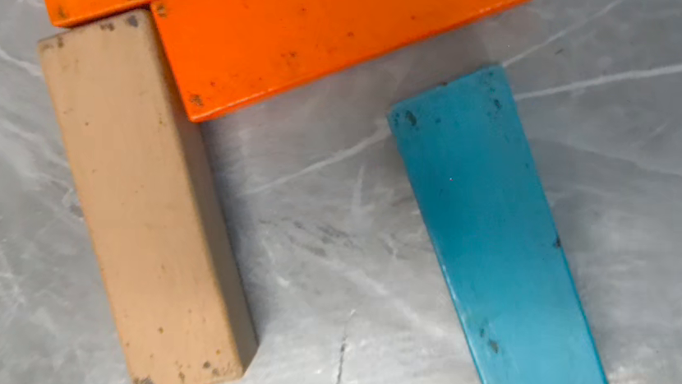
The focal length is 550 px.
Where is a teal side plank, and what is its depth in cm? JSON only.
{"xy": [456, 127], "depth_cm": 13.4}
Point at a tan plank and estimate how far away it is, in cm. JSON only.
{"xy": [133, 141], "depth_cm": 13.7}
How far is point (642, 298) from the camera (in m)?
0.149
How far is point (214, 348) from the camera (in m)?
0.141
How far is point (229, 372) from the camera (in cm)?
14.1
